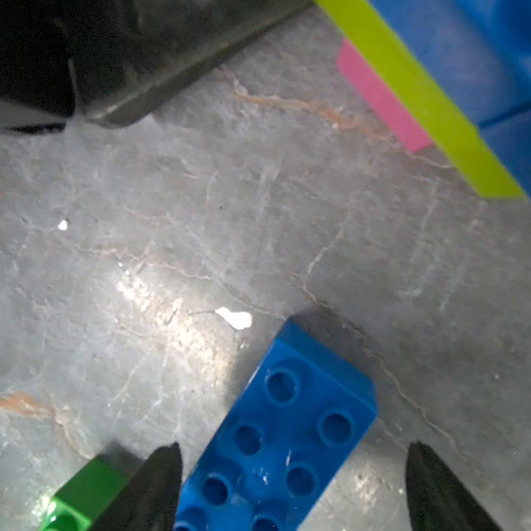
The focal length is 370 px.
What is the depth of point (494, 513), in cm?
10.9
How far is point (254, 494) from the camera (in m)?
0.099
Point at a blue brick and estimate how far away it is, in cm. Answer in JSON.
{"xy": [300, 417], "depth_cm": 9.5}
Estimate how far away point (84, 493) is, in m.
0.114
